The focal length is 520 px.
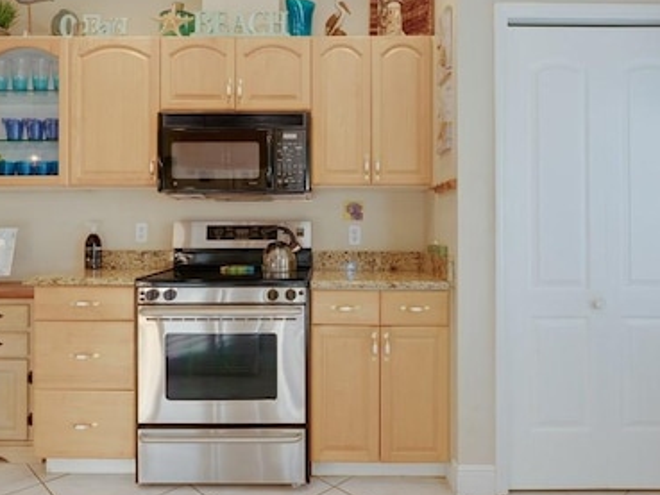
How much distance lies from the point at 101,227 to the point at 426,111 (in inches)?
80.1

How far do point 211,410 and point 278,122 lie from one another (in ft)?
4.76

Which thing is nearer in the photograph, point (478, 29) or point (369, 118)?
point (478, 29)

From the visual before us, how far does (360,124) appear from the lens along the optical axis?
270cm

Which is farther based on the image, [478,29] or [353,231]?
[353,231]

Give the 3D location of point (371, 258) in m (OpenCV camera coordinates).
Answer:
(0.24, 0.06, 3.11)

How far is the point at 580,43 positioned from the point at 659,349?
55.6 inches

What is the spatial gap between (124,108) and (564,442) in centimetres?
271

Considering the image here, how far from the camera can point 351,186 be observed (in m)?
2.76

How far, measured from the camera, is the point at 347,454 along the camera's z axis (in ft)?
8.29

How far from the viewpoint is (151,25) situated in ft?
10.1

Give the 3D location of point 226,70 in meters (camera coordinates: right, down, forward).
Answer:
(-0.55, -0.95, 2.69)

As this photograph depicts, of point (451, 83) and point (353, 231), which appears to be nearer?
point (451, 83)

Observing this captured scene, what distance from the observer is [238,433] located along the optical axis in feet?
8.07

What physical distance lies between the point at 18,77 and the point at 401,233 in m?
2.33

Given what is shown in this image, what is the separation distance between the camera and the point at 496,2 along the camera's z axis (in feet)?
7.37

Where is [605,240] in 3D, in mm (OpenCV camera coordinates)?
(1229, -39, 2342)

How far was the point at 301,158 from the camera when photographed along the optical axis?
8.74 ft

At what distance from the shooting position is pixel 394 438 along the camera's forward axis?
99.5 inches

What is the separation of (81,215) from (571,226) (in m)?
2.71

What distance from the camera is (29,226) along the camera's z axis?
3.12 m
